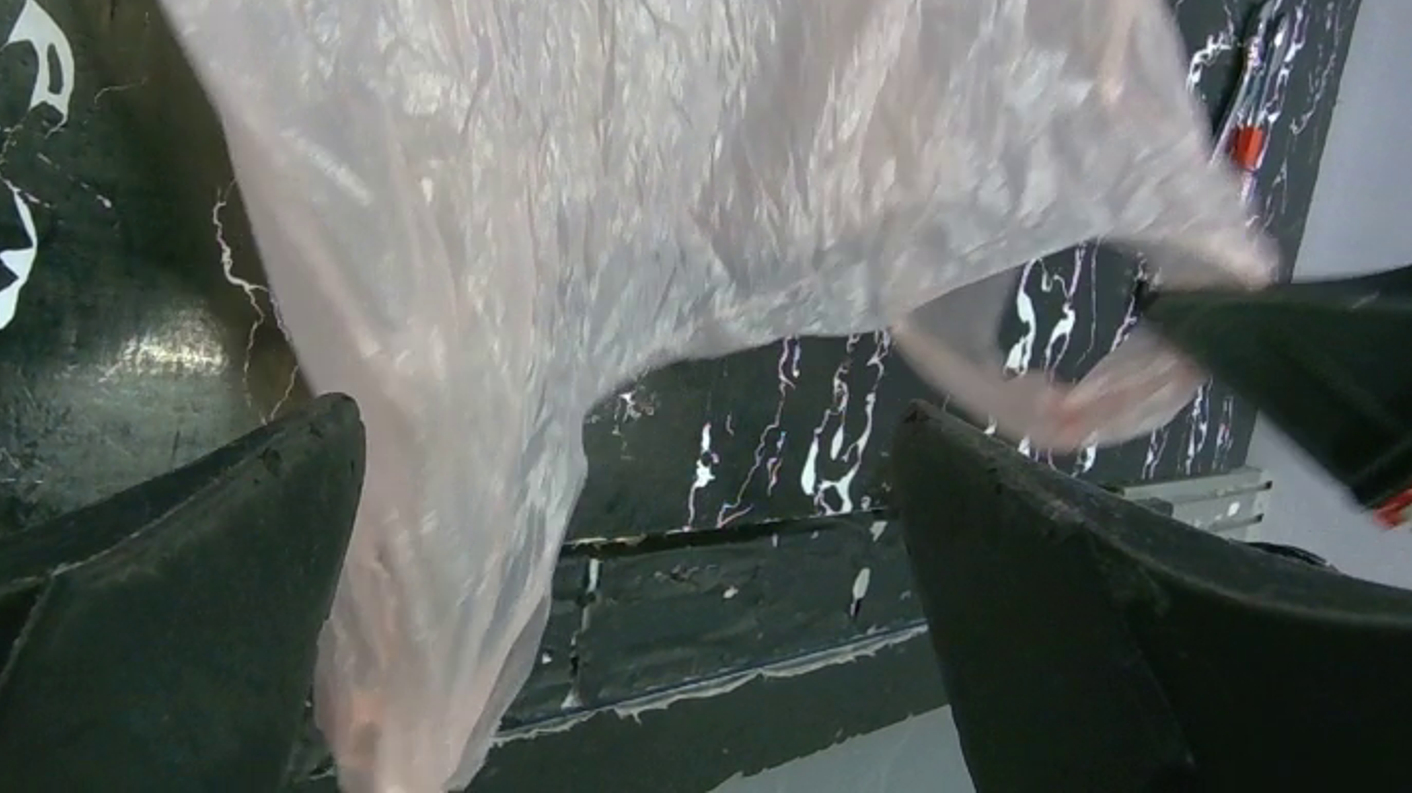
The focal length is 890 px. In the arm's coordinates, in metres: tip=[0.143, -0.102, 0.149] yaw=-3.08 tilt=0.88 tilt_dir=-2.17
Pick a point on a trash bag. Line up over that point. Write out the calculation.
Trash bag: at (648, 114)
Going straight down, the gripper lands at: (416, 316)
Offset right in the picture ≈ 0.072 m
Offset up in the picture ≈ 0.049 m
Picture right, in the arm's axes = (cos(yaw), sin(yaw)) = (cos(-3.08), sin(-3.08)) = (-0.998, -0.062)
Picture up, in the arm's axes = (-sin(yaw), cos(yaw)) = (0.062, -0.998)
Move = offset right · picture right + offset up · picture up = 0.072 · (-0.998, -0.062) + 0.049 · (0.062, -0.998) = (-0.069, -0.053) m
Target = tip + move = (0.143, -0.102) + (-0.069, -0.053) = (0.074, -0.155) m
Length of the move = √((-0.069)² + (-0.053)²) = 0.087 m
Lined up already (within 0.02 m)? 0.087 ≥ 0.02, so no
